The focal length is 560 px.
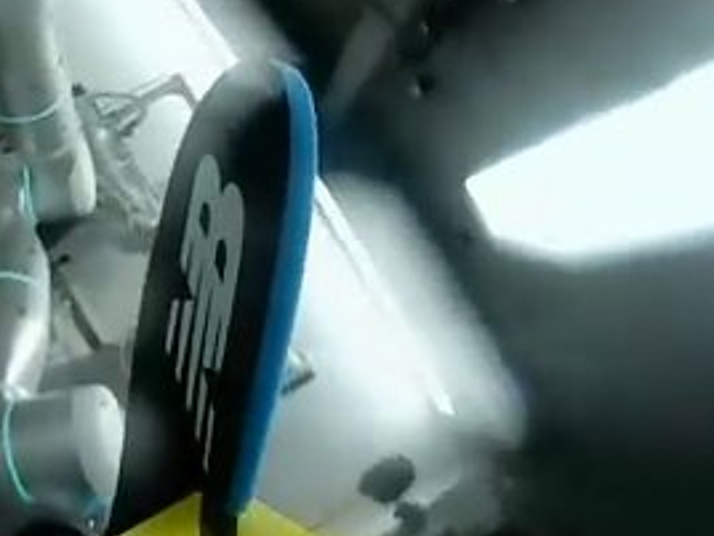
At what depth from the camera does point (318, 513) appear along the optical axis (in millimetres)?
4704

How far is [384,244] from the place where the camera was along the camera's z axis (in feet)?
16.70

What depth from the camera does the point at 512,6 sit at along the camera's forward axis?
8.709 ft

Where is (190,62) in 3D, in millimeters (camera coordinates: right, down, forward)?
(-1488, -1946, 4875)

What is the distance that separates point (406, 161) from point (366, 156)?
0.39 metres

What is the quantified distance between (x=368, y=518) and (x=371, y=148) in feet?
11.07

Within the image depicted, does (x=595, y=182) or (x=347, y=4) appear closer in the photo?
(x=595, y=182)

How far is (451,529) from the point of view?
197.00 inches

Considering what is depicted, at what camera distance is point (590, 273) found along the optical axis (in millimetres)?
3553

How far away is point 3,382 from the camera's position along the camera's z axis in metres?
0.43

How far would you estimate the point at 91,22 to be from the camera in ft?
15.16

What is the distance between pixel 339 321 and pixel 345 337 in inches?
5.89

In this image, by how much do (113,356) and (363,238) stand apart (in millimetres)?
3187

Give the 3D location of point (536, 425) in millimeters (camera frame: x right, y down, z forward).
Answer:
(1847, 1511, 5277)

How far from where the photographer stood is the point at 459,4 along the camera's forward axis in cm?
300.8

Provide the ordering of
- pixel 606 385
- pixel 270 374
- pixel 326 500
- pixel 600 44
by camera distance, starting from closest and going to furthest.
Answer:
1. pixel 270 374
2. pixel 600 44
3. pixel 606 385
4. pixel 326 500

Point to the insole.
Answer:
(233,313)

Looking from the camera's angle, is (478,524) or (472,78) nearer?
(472,78)
